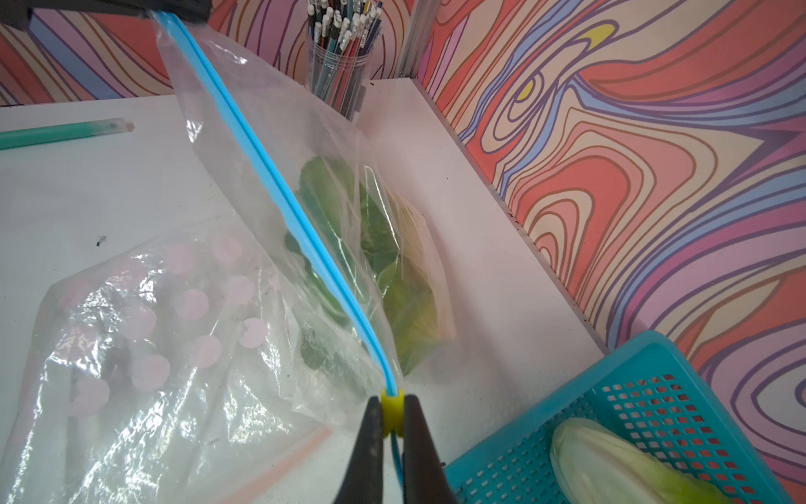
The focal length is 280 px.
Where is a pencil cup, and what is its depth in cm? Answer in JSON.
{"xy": [337, 79], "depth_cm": 35.8}
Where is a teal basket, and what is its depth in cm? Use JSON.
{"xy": [642, 392], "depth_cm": 34.2}
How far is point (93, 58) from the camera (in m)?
0.39
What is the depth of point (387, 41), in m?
0.57
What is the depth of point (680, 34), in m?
0.31
